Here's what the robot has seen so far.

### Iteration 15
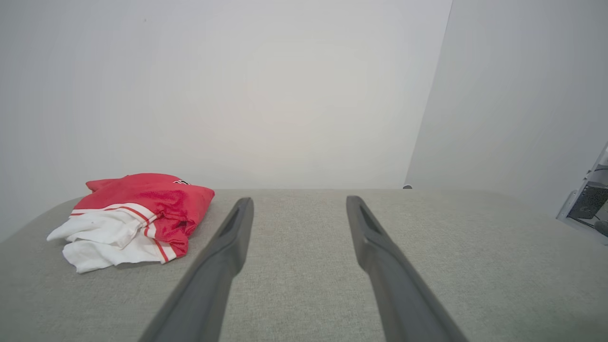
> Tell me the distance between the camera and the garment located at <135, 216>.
30.7 cm
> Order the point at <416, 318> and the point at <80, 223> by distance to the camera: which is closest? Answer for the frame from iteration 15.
the point at <416, 318>
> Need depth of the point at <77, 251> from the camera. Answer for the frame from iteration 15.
27.7 cm

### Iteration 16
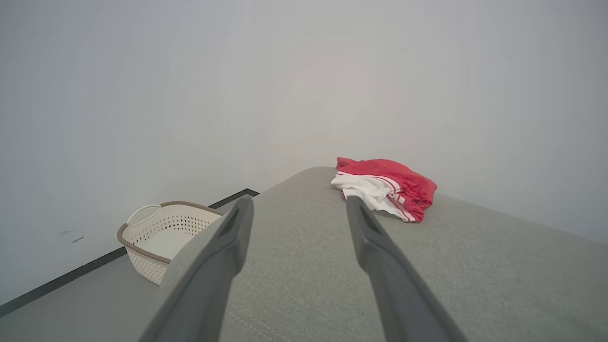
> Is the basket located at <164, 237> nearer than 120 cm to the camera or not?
yep

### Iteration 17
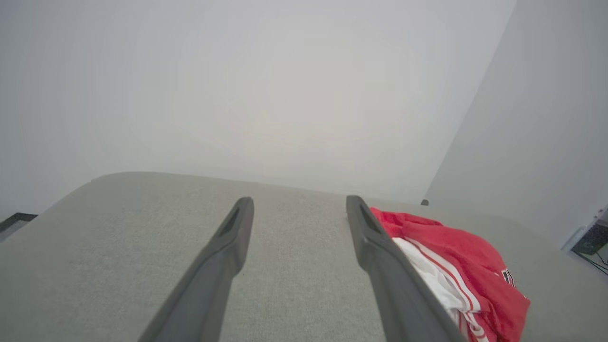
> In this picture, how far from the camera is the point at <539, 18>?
56.3 cm
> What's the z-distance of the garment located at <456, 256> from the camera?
29.5 cm
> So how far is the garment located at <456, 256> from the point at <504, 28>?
63.7 cm
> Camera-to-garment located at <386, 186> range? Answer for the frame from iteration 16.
42.3 cm

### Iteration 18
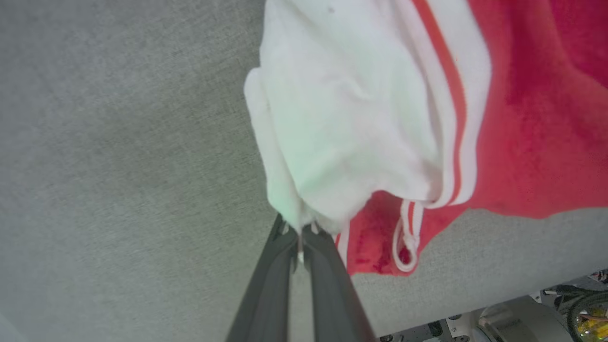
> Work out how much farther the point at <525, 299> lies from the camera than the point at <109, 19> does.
5.3 cm

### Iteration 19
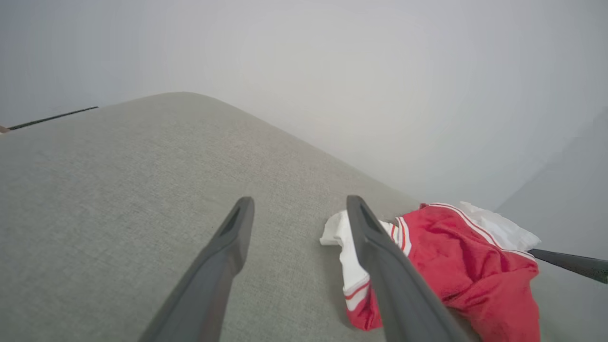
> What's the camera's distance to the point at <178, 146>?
30.6 cm
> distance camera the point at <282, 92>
63.9 cm
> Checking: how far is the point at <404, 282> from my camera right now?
6.1 cm

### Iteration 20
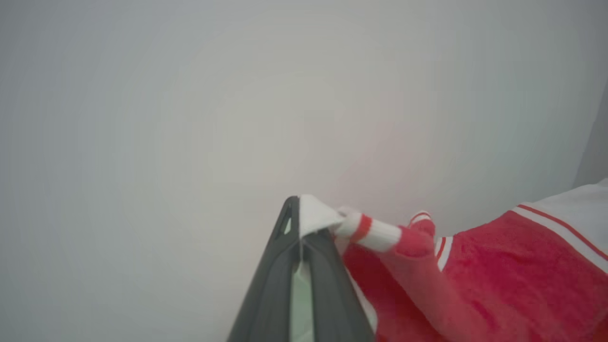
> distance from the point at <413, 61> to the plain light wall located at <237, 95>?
21.5 cm
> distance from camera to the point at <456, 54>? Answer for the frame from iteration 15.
65.5 cm
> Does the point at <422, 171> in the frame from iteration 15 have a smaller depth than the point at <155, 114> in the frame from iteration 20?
nope
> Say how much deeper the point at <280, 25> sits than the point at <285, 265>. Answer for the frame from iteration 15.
24.8 cm
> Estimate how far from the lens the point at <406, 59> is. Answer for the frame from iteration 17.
58.3 cm
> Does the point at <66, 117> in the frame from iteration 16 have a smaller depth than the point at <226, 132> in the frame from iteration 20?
nope
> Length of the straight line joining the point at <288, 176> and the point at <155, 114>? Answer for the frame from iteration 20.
13.8 cm
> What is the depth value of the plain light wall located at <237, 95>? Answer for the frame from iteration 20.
23.4 cm
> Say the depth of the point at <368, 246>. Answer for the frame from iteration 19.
7.5 cm
